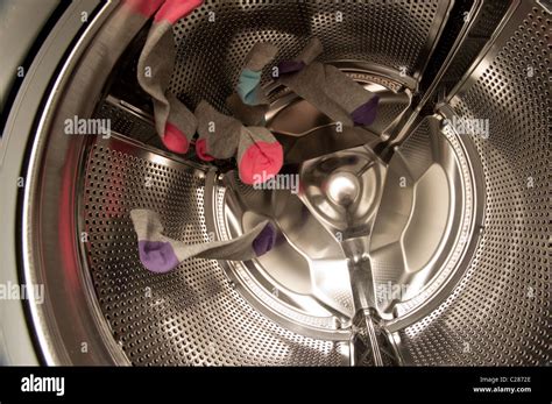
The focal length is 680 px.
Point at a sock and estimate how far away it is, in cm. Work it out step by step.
Position in the image: (179, 250)
Edges: (139, 242), (273, 246)
Apparent size = √((273 − 139)² + (246 − 242)²) = 134 px
Physical size ≈ 18.0 cm
Depth = focal length × physical size / apparent size = 680 × 18.0 / 134 = 91.3 cm
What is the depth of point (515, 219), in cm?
100.8
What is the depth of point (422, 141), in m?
1.139
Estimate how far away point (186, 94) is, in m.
1.017
